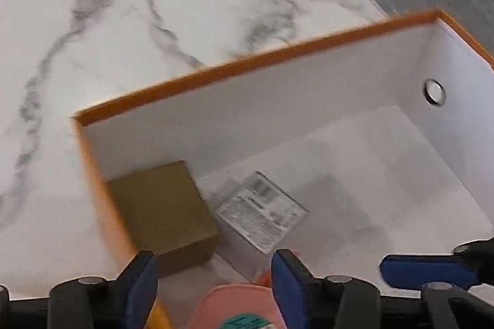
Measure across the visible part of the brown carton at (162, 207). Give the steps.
Physical size ≈ 6.9 cm
Endpoints: (145, 168), (188, 267)
Apparent size = √((188 - 145)² + (267 - 168)²) = 108 px
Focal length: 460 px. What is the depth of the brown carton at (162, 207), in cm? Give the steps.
Depth = focal length × physical size / apparent size = 460 × 6.9 / 108 = 29.4 cm
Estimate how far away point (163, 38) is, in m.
0.43
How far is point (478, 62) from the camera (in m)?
0.31
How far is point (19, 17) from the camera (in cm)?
43.9
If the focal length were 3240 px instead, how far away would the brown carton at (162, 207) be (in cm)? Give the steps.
Depth = focal length × physical size / apparent size = 3240 × 6.9 / 108 = 207.0 cm
